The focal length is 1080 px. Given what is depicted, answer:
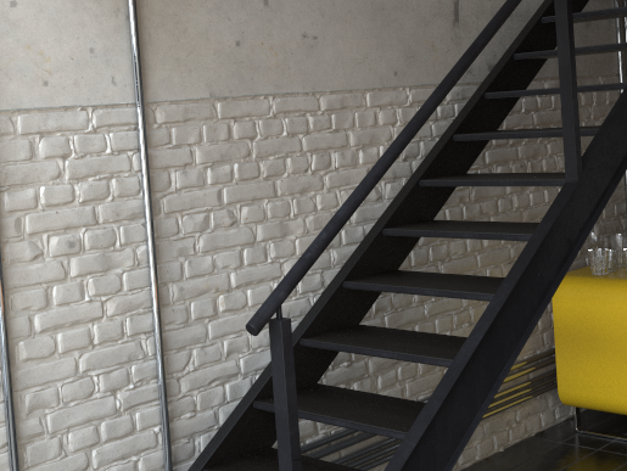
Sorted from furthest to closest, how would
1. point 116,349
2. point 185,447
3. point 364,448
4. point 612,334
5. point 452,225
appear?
point 612,334 → point 364,448 → point 452,225 → point 185,447 → point 116,349

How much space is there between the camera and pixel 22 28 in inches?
127

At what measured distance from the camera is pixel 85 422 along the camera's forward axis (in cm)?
346

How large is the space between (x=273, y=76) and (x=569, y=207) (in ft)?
3.84

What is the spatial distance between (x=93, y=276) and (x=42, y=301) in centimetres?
20

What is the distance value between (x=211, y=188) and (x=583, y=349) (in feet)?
7.31

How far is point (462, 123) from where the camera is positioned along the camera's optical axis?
4.50 meters

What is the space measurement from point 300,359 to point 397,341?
1.21 ft

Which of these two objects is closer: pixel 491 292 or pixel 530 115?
pixel 491 292

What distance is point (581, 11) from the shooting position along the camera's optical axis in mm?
5183

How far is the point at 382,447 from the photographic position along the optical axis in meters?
4.56

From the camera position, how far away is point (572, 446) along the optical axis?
518 centimetres

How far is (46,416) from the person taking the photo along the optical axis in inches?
132

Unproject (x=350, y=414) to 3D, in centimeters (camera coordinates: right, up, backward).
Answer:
(11, -56, -346)

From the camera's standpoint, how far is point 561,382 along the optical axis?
527cm

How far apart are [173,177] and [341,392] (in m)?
0.93

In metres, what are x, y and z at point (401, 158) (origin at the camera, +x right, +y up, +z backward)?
(0.37, 0.33, -4.58)

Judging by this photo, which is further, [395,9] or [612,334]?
[612,334]

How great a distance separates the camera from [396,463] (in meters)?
3.15

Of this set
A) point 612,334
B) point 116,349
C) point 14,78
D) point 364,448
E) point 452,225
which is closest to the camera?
point 14,78

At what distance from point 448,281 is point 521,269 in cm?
34

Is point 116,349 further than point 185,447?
No

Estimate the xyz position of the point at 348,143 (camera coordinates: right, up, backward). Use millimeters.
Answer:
(142, 374, -4337)
